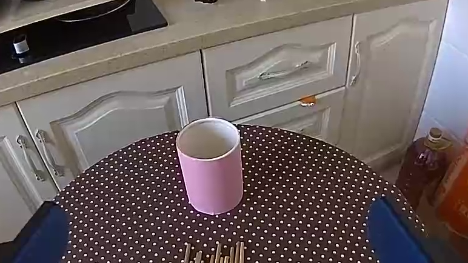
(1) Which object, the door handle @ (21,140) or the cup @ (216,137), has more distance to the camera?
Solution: The door handle.
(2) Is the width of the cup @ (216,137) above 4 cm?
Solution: Yep.
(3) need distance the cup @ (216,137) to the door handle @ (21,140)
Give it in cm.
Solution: 48.3 cm.
